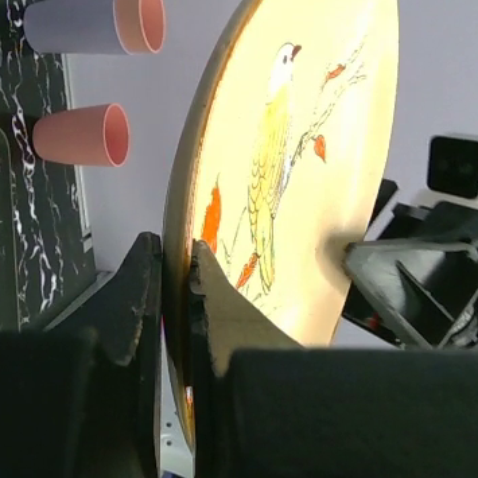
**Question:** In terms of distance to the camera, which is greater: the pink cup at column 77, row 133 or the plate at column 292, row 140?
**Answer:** pink cup

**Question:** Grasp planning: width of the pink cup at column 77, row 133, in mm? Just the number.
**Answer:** 69

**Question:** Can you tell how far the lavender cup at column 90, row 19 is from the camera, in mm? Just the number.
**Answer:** 603

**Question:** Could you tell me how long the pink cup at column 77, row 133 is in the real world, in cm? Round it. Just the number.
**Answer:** 12

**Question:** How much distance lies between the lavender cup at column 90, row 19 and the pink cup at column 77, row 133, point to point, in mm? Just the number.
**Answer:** 134

